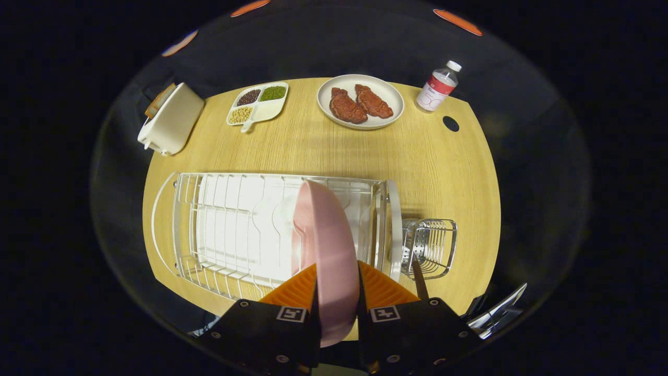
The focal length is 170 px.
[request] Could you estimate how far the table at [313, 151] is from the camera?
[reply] approximately 315 millimeters
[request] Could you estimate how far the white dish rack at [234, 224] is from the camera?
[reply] approximately 276 millimeters
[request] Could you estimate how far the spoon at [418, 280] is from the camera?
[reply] approximately 163 millimeters
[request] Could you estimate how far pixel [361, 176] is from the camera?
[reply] approximately 308 millimeters
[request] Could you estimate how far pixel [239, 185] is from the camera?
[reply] approximately 285 millimeters
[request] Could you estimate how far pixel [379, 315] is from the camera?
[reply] approximately 61 millimeters
